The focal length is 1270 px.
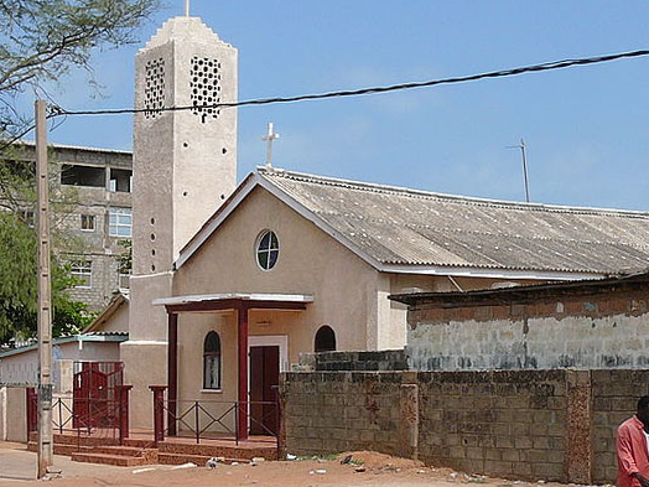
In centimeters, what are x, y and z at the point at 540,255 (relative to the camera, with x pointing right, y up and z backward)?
(511, -29, -3011)

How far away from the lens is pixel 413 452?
21842 millimetres

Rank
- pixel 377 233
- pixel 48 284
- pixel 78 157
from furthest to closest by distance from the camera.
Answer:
pixel 78 157, pixel 377 233, pixel 48 284

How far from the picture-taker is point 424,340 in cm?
2301

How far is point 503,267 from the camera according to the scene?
28036 mm

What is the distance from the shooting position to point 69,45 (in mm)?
34675

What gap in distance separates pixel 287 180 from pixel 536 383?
1181cm

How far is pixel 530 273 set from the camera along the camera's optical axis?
28.6 m

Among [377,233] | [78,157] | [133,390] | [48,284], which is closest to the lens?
[48,284]

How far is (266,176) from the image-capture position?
1165 inches

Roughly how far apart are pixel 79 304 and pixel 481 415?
37.1m

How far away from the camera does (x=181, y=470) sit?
2485cm

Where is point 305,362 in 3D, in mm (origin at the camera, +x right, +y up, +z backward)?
(-381, -2360, -25227)

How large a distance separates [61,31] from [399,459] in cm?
1775

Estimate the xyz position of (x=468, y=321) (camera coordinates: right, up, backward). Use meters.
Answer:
(2.51, -1.36, -22.14)

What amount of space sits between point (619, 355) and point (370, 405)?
5.19 m

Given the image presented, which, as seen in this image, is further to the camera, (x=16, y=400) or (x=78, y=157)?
(x=78, y=157)

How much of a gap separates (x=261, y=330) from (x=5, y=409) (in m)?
8.16

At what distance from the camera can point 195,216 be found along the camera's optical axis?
32.8 m

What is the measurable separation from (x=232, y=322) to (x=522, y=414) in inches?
480

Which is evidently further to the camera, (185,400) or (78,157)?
(78,157)

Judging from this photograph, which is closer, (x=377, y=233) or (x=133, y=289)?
(x=377, y=233)

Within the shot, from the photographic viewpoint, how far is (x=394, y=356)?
77.3 feet
